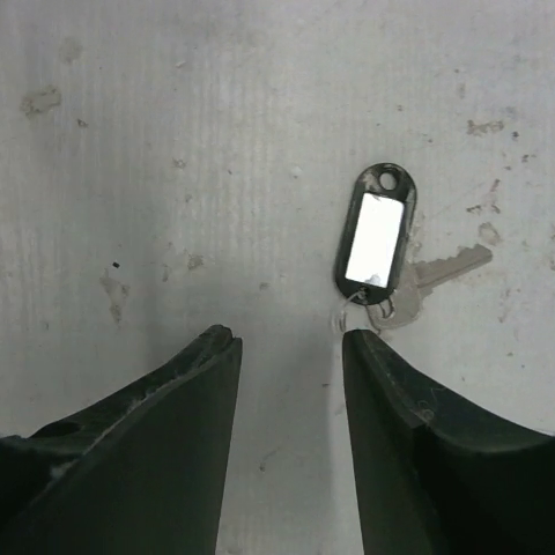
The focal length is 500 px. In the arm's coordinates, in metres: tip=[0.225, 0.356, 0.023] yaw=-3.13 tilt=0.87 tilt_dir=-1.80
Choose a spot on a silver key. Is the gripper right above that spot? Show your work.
Silver key: pixel (423, 276)
Going straight down, the gripper lands at: (276, 330)
Gap right in the picture ≈ 0.054 m
Gap up in the picture ≈ 0.016 m
Picture right, in the arm's axes = (cos(yaw), sin(yaw)) = (cos(-3.13), sin(-3.13)) = (-1.000, -0.012)
Picture up, in the arm's axes = (-sin(yaw), cos(yaw)) = (0.012, -1.000)
Move = gap right · picture right + gap up · picture up = 0.054 · (-1.000, -0.012) + 0.016 · (0.012, -1.000) = (-0.054, -0.017) m
Goal = tip + move = (0.225, 0.356) + (-0.054, -0.017) = (0.171, 0.339) m
Distance to move = √((-0.054)² + (-0.017)²) = 0.057 m
Lined up (within 0.02 m)? 0.057 ≥ 0.02, so no
